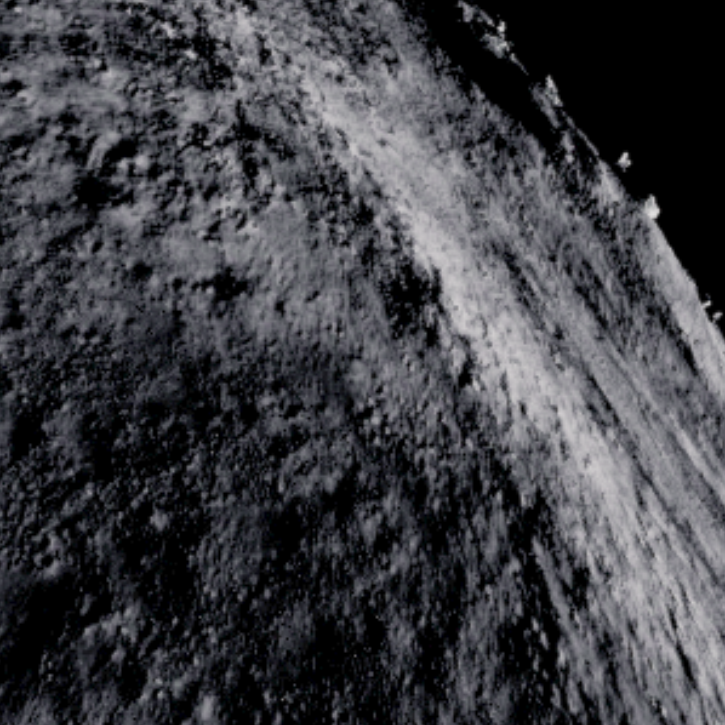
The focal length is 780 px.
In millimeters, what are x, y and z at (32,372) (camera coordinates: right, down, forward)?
(-4462, 125, 10502)

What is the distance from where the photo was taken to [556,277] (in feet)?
186

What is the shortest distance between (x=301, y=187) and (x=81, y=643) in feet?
52.4

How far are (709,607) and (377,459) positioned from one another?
18.0 metres

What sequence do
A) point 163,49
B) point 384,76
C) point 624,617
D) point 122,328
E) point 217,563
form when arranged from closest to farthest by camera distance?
point 217,563 → point 122,328 → point 624,617 → point 163,49 → point 384,76

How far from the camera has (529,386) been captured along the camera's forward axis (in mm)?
28007

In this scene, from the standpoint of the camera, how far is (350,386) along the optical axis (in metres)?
16.3

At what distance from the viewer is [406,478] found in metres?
15.5

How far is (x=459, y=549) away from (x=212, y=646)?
6.66 metres

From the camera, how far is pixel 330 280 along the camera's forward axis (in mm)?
19329

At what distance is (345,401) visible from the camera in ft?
51.7

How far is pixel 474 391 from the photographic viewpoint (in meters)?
21.8

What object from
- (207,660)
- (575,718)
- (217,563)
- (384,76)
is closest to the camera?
(207,660)

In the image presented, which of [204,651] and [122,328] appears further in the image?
[122,328]

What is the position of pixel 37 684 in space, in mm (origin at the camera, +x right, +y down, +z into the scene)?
(-3324, 3298, 7938)

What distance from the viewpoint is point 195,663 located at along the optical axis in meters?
9.37

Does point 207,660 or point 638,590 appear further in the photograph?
point 638,590

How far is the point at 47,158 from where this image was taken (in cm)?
1368

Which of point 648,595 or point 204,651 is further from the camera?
point 648,595

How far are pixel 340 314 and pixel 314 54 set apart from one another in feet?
87.3

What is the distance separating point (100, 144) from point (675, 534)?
26.8 m

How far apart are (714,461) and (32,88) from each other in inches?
2292

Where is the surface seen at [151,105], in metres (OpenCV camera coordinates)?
(-4.88, -5.96, 17.97)
